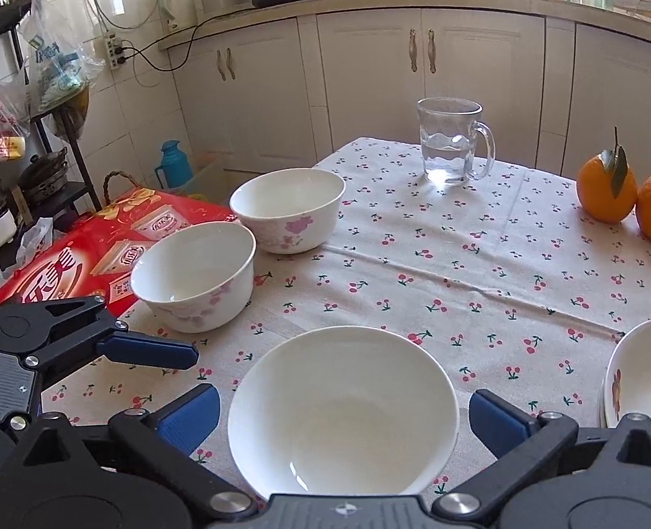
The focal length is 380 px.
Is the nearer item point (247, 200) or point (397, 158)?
point (247, 200)

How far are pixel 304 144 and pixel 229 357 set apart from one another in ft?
4.46

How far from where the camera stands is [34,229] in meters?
0.86

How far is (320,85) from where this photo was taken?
4.327 feet

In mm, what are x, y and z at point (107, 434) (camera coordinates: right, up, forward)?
(-55, -40, 79)

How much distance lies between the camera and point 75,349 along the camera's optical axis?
167 millimetres

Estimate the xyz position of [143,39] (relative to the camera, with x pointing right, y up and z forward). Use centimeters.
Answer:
(-83.9, 104.8, 142.8)

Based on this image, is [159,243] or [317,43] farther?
[317,43]

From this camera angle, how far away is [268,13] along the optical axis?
1199 mm

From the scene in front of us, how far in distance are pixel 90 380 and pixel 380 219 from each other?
32.4 cm

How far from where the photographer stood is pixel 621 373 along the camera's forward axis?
0.599 ft

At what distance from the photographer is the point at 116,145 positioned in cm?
152.5

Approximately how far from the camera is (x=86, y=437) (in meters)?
0.07

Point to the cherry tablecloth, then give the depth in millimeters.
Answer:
(463, 276), 325 millimeters

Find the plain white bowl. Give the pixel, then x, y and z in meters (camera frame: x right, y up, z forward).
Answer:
(342, 412), at (0.010, -0.087, 0.219)

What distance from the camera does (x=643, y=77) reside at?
699 millimetres

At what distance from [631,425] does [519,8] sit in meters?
1.12

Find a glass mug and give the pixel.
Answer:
(450,146)

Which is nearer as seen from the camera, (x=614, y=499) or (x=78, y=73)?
(x=614, y=499)
